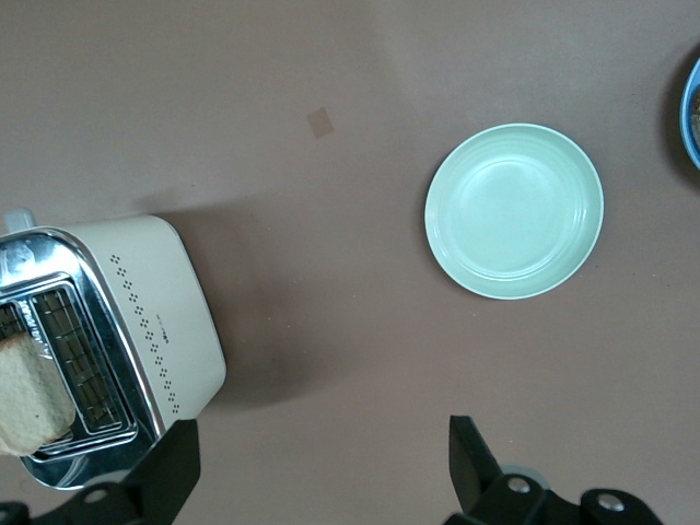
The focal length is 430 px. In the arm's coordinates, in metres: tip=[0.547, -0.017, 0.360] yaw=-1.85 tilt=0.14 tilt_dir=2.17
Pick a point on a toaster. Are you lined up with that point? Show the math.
Toaster: at (105, 292)
Spot straight below the gripper: (372, 258)
Error right in the image: about -0.227 m
Error up in the image: about 0.003 m
Image right, in the arm's axes = (cos(yaw), sin(yaw)) = (cos(-1.85), sin(-1.85)) = (-0.276, -0.961)
Image up, in the arm's axes = (-sin(yaw), cos(yaw)) = (0.961, -0.276)
Move = error right * image right + error up * image up = -0.227 * (-0.276, -0.961) + 0.003 * (0.961, -0.276) = (0.066, 0.217) m
Goal = tip + move = (0.547, -0.017) + (0.066, 0.217) = (0.613, 0.200) m
Length of the move = sqrt(0.066^2 + 0.217^2) = 0.227 m
Lined up (within 0.02 m)? 0.227 >= 0.02, so no
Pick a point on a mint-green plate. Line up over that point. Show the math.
Mint-green plate: at (514, 207)
Spot straight below the gripper: (372, 258)
Error right in the image: about 0.167 m
Error up in the image: about 0.061 m
Image right, in the arm's axes = (cos(yaw), sin(yaw)) = (cos(-1.85), sin(-1.85)) = (-0.276, -0.961)
Image up, in the arm's axes = (-sin(yaw), cos(yaw)) = (0.961, -0.276)
Move = error right * image right + error up * image up = 0.167 * (-0.276, -0.961) + 0.061 * (0.961, -0.276) = (0.013, -0.177) m
Goal = tip + move = (0.547, -0.017) + (0.013, -0.177) = (0.560, -0.194) m
Length of the move = sqrt(0.013^2 + (-0.177)^2) = 0.177 m
Lined up before moving (within 0.02 m)? 0.177 >= 0.02, so no
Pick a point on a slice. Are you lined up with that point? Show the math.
Slice: at (37, 409)
Spot straight below the gripper: (372, 258)
Error right in the image: about -0.297 m
Error up in the image: about -0.104 m
Image right, in the arm's axes = (cos(yaw), sin(yaw)) = (cos(-1.85), sin(-1.85)) = (-0.276, -0.961)
Image up, in the arm's axes = (-sin(yaw), cos(yaw)) = (0.961, -0.276)
Move = error right * image right + error up * image up = -0.297 * (-0.276, -0.961) + (-0.104) * (0.961, -0.276) = (-0.018, 0.314) m
Goal = tip + move = (0.547, -0.017) + (-0.018, 0.314) = (0.529, 0.297) m
Length of the move = sqrt((-0.018)^2 + 0.314^2) = 0.315 m
Lined up (within 0.02 m)? 0.315 >= 0.02, so no
